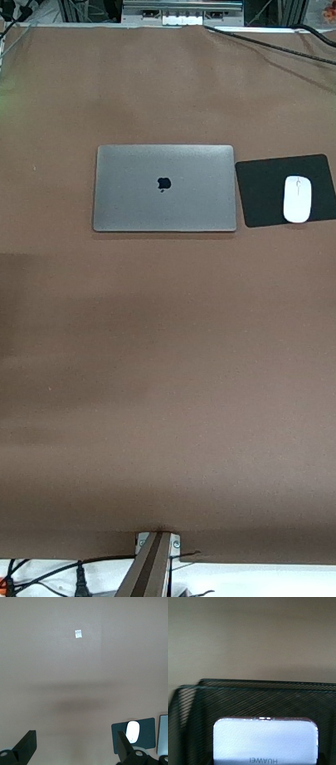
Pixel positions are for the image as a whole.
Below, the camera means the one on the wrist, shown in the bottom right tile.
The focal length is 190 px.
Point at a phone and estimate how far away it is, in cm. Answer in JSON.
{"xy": [265, 743], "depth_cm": 13.4}
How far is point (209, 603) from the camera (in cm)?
24.8
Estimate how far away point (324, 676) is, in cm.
28.0
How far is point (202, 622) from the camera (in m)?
0.250
